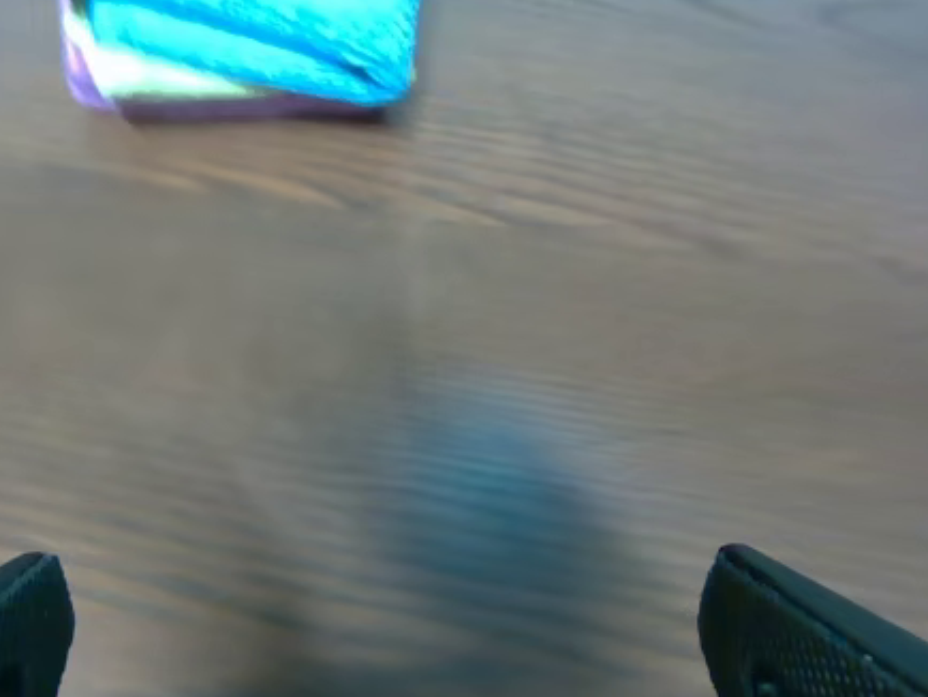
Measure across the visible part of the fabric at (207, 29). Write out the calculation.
Physical size: about 13.5 cm
Endpoints: (93, 29), (415, 29)
Apparent size = 415 - 93 = 322 px
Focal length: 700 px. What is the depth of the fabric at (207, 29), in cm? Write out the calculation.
Depth = focal length * physical size / apparent size = 700 * 13.5 / 322 = 29.3 cm
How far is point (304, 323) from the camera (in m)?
0.262
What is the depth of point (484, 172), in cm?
32.5
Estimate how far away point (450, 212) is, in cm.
30.6
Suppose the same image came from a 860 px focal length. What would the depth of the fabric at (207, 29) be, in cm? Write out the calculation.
Depth = focal length * physical size / apparent size = 860 * 13.5 / 322 = 36.1 cm
